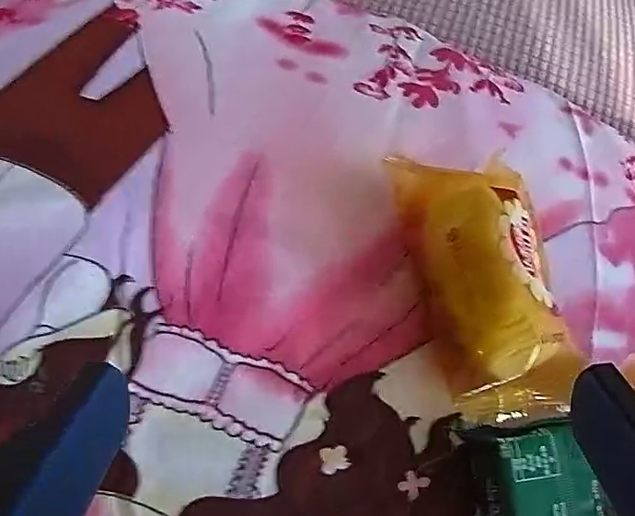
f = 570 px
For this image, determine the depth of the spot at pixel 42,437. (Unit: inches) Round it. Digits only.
3
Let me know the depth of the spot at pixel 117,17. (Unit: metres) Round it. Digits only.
0.26
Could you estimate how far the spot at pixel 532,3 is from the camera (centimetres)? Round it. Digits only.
35
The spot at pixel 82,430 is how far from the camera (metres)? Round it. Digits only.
0.09
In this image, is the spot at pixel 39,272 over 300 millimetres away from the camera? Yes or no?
no
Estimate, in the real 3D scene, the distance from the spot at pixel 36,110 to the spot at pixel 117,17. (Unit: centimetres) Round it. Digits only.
7
